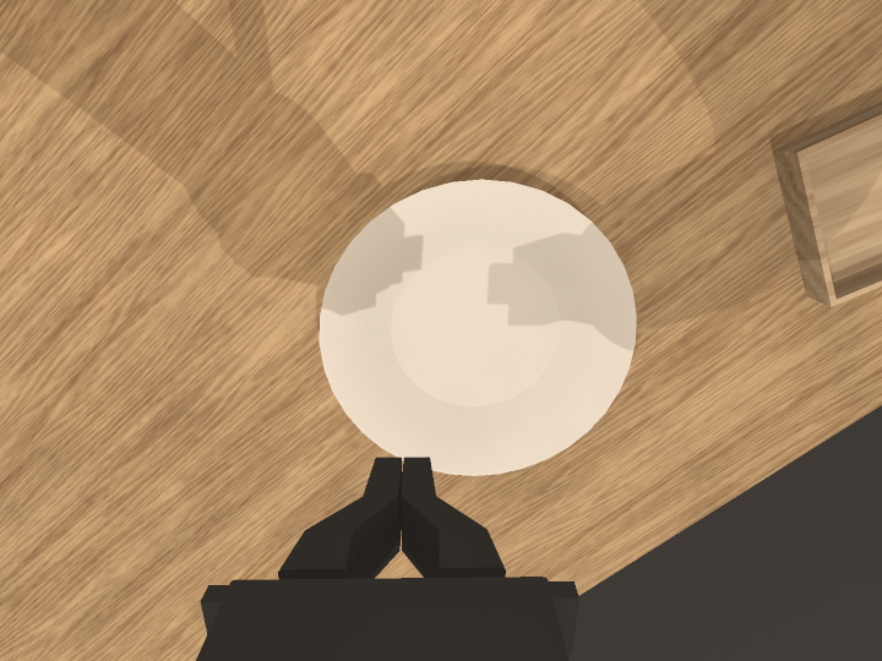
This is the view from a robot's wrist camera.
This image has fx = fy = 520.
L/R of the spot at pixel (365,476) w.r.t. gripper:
Left.
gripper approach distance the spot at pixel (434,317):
5.2 inches.
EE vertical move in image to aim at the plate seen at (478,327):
Up.
